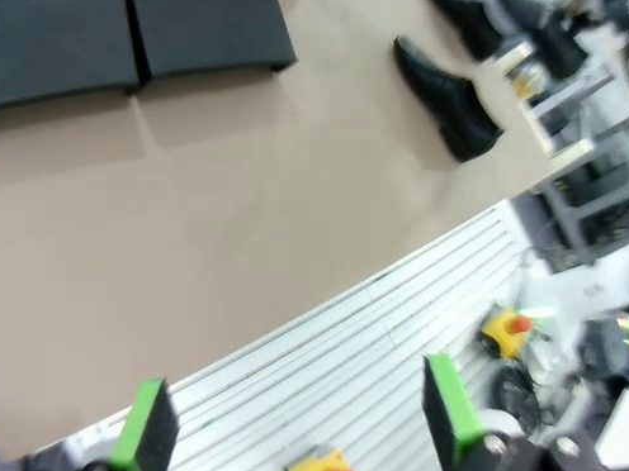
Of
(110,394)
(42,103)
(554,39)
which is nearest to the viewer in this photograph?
(110,394)

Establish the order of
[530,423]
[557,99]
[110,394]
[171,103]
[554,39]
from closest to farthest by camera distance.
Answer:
1. [110,394]
2. [171,103]
3. [554,39]
4. [530,423]
5. [557,99]

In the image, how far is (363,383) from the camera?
28.35 inches

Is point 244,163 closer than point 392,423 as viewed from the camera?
Yes

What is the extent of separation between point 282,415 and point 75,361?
0.33 m

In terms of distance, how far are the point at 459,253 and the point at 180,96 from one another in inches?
25.22

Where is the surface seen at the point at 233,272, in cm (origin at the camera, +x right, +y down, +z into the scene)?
(-9.3, 4.3, 52.5)

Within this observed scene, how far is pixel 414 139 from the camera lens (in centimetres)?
76.6

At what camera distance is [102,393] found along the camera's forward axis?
16.03 inches

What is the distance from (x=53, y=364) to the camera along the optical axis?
39.2cm

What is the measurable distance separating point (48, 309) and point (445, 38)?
95.0 cm

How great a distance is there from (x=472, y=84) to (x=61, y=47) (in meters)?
0.65

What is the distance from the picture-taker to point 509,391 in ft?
2.78

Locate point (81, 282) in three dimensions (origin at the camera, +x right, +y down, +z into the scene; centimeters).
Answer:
(-24.1, 4.8, 43.3)

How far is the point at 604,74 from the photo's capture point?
2.06 meters

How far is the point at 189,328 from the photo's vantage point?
477 mm

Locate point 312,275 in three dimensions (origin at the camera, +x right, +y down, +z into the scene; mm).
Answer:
(-2, 50, 577)

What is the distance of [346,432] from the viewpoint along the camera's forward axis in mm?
676

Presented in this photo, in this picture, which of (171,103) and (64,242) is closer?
(64,242)

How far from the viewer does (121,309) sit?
1.462ft

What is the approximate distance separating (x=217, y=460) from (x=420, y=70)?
71.9cm

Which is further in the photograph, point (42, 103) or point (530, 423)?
point (530, 423)

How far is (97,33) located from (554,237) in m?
2.70
